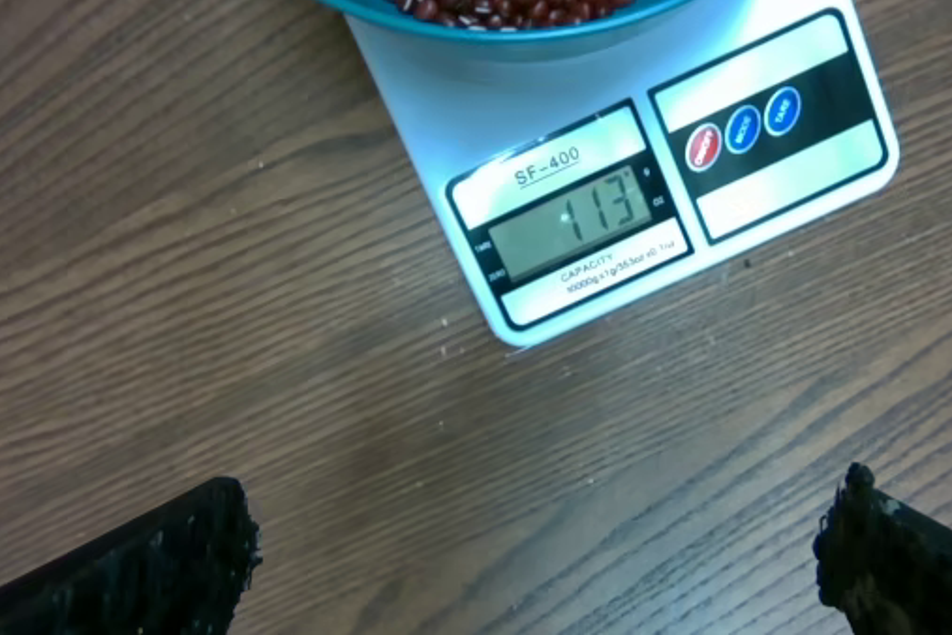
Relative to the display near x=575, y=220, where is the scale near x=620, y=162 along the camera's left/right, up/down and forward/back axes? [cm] 1.5 centimetres right, 1.9 centimetres up, 0.3 centimetres back
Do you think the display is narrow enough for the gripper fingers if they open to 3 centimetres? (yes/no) yes
